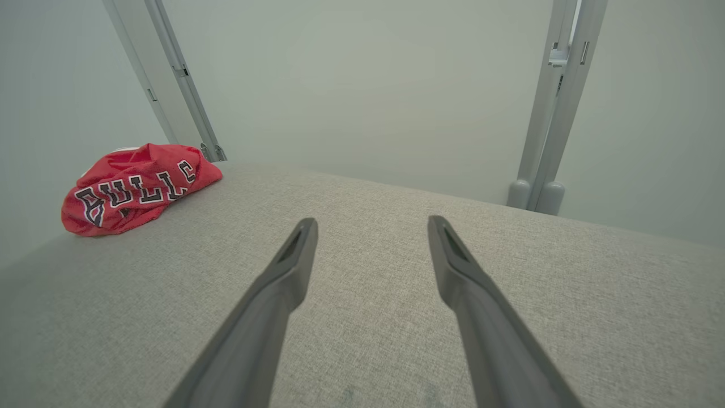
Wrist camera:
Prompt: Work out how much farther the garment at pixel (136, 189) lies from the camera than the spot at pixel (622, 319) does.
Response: about 15.3 centimeters

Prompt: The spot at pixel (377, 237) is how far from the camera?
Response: about 27.3 centimeters

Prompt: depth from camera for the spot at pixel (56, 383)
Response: about 18.3 centimeters

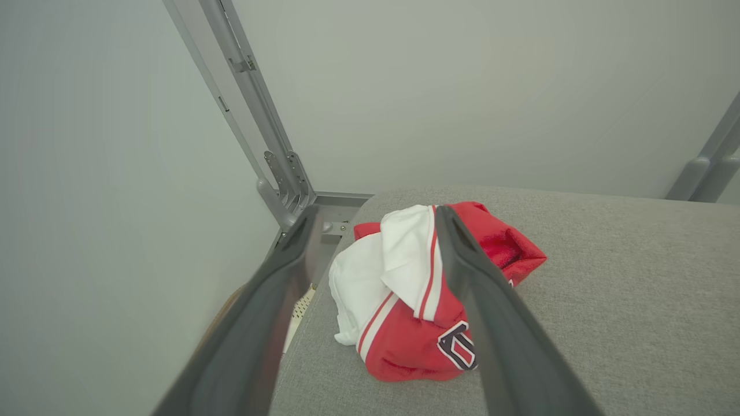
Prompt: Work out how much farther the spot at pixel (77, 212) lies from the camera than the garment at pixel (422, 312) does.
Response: about 10.8 centimeters

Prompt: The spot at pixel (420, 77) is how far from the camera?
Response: about 52.8 centimeters

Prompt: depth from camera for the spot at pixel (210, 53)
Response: about 51.3 centimeters

